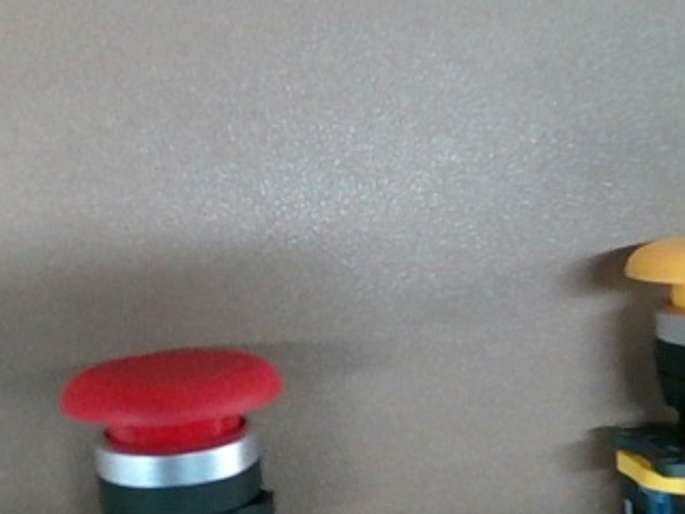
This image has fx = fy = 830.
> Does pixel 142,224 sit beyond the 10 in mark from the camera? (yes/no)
no
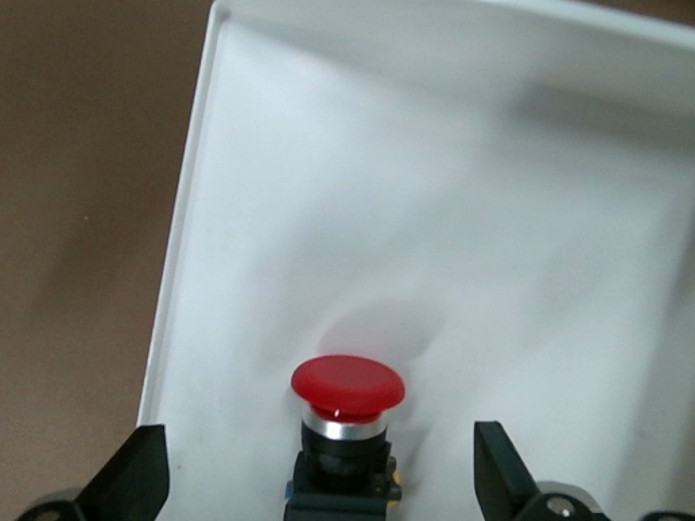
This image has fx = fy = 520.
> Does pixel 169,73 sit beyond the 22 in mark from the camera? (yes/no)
no
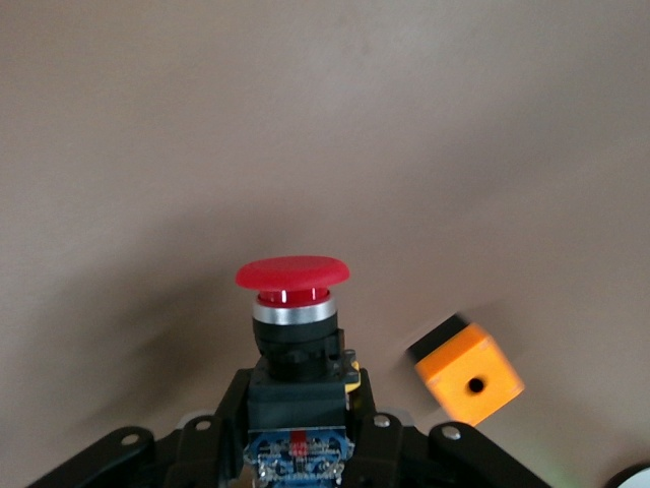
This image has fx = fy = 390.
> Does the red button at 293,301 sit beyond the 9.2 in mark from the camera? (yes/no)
no
